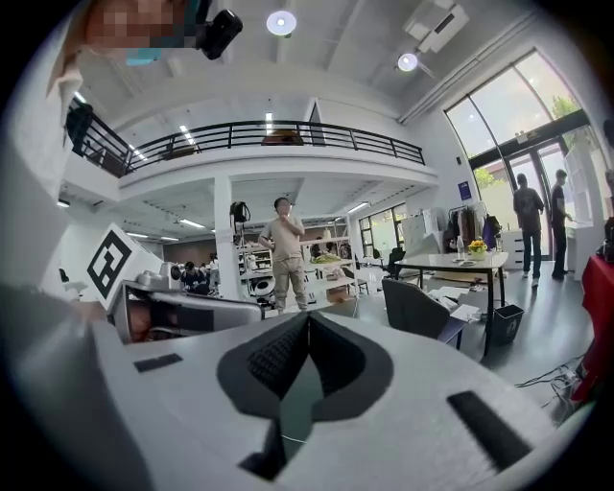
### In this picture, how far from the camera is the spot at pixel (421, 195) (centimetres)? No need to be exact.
That's 401 cm.

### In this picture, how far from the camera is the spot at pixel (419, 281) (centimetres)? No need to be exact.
That's 184 cm.

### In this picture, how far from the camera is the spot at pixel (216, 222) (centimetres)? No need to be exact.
That's 204 cm.

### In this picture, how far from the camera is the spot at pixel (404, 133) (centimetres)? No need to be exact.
That's 364 cm.

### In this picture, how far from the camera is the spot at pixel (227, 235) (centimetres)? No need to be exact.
That's 207 cm.

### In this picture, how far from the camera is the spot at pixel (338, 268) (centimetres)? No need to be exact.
That's 297 cm.

